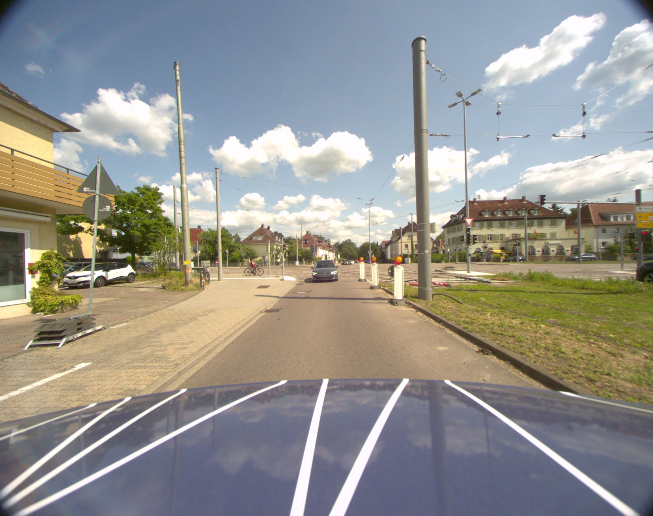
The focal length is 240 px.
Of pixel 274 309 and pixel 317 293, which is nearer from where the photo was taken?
pixel 274 309

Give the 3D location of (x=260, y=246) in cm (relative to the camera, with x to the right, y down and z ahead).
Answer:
(-1774, -320, 6369)

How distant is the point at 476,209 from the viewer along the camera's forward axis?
6013 cm

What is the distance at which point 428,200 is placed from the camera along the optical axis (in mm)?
7813

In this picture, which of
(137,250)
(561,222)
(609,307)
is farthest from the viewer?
(561,222)

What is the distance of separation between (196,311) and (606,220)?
8527 cm

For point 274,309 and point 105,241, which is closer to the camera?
point 274,309

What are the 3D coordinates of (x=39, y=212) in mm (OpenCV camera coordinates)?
(-9231, -1446, 7603)

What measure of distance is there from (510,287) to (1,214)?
62.0ft

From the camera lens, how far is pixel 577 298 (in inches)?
337

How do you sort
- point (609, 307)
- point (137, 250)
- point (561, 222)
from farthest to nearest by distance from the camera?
point (561, 222) > point (137, 250) > point (609, 307)

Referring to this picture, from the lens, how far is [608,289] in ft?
30.3

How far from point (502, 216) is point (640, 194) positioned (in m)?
43.4

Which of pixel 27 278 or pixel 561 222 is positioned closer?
pixel 27 278

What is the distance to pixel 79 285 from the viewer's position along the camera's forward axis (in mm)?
14379

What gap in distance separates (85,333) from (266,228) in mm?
65860

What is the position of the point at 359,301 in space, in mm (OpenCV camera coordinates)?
(1206, 1629, 8779)

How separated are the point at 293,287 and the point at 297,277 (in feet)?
21.9

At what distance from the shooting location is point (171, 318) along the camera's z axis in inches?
277

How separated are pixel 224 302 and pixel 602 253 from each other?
261 feet

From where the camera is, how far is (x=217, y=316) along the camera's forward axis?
723 cm

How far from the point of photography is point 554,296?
8988mm

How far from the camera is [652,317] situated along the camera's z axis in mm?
5963
